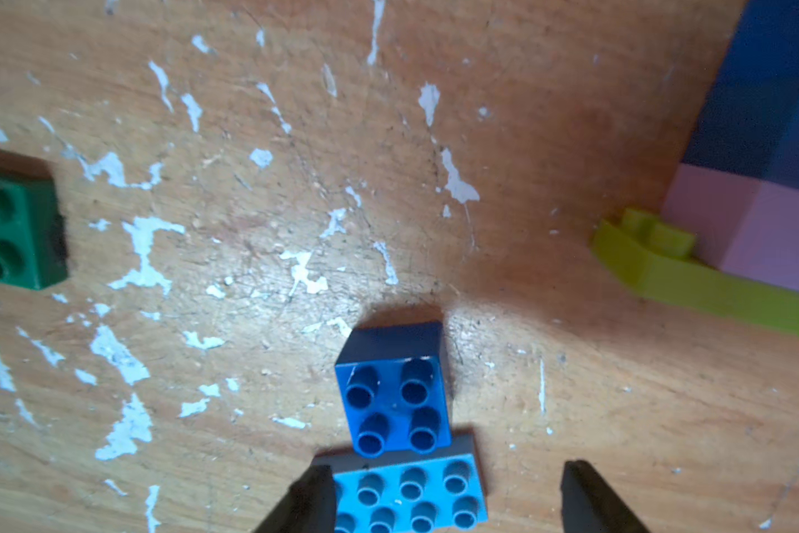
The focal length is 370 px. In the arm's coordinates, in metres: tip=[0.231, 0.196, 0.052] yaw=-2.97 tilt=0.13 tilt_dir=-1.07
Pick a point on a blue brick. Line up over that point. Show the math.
Blue brick: pixel (390, 363)
Going straight down, the gripper lands at: (453, 420)
Gap right in the picture ≈ -0.019 m
Gap up in the picture ≈ 0.020 m
Picture right, in the arm's axes = (cos(yaw), sin(yaw)) = (cos(-2.97), sin(-2.97)) = (-0.985, -0.171)
Picture up, in the arm's axes = (-sin(yaw), cos(yaw)) = (0.171, -0.985)
Move = gap right × picture right + gap up × picture up = -0.019 × (-0.985, -0.171) + 0.020 × (0.171, -0.985) = (0.022, -0.016) m
New position = tip + move = (0.231, 0.196) + (0.022, -0.016) = (0.253, 0.180) m
Distance to move = √(0.022² + (-0.016)²) = 0.027 m
Already lined up (within 0.02 m)? 0.027 ≥ 0.02, so no
